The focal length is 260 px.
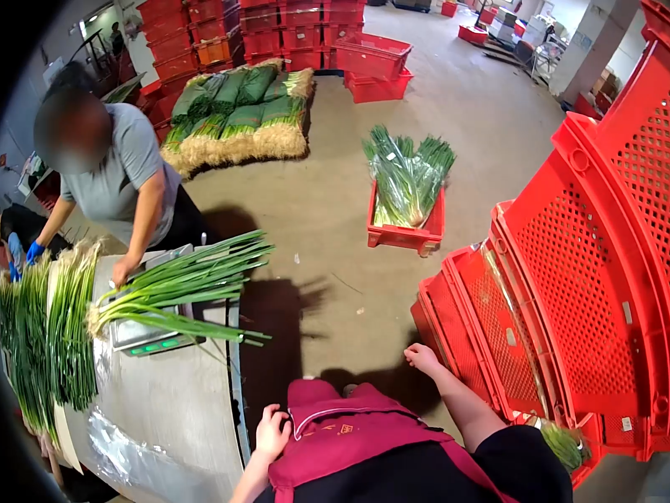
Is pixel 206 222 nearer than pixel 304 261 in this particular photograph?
Yes

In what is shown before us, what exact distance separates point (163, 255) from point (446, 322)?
1.031 metres

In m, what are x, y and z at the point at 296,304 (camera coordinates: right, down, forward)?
(-0.227, 0.301, 1.453)

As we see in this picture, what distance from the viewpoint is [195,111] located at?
166.0 centimetres

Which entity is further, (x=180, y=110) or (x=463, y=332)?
(x=180, y=110)

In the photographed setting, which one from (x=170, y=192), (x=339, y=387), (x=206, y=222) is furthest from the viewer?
(x=339, y=387)

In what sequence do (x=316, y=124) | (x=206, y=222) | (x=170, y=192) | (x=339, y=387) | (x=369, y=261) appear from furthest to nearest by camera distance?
(x=316, y=124)
(x=369, y=261)
(x=339, y=387)
(x=206, y=222)
(x=170, y=192)

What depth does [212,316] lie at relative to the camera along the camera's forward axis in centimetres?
68.4

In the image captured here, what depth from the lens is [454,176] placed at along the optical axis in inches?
81.83

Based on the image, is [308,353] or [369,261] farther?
[369,261]

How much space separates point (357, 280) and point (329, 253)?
25.1cm

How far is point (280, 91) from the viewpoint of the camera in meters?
1.906

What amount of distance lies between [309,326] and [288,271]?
36.5 cm

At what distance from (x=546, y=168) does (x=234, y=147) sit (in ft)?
6.055

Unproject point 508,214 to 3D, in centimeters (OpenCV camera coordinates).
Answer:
(38.9, -8.5, 48.1)

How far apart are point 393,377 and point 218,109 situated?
2291 mm

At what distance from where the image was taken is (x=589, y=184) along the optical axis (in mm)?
241

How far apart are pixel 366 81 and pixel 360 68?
15.1cm

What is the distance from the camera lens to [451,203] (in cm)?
187.2

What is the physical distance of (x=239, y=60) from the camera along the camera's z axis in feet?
7.444

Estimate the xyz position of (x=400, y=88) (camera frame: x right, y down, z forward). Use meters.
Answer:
(0.615, -1.693, 2.214)

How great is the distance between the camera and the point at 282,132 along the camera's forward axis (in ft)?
5.374

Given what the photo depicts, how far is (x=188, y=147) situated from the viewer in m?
1.604
